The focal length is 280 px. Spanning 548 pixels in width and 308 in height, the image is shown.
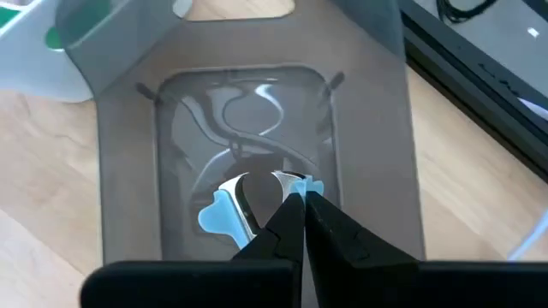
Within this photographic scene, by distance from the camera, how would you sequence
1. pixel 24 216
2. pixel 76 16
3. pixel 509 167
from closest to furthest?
1. pixel 76 16
2. pixel 24 216
3. pixel 509 167

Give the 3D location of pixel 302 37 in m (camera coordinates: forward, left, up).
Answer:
(0.200, -0.021, 0.086)

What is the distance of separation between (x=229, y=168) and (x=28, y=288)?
0.489ft

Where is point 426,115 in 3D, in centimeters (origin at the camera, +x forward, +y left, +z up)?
(20.3, -11.3, 2.9)

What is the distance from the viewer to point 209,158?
0.618ft

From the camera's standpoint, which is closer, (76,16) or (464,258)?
(76,16)

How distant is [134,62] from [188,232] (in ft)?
0.398

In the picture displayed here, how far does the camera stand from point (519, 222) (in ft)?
0.643

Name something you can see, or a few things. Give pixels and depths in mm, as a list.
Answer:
- stapler remover [225,214]: 140 mm

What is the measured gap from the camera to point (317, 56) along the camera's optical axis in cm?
19.9

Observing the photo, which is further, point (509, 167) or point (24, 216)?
point (509, 167)

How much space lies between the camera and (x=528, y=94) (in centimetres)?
19.6

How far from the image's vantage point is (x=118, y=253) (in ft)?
0.594

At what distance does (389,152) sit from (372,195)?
3.3 cm

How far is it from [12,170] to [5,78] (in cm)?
8.5

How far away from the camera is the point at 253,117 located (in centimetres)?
19.2

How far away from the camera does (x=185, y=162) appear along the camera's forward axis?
187 mm

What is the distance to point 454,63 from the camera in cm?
19.3
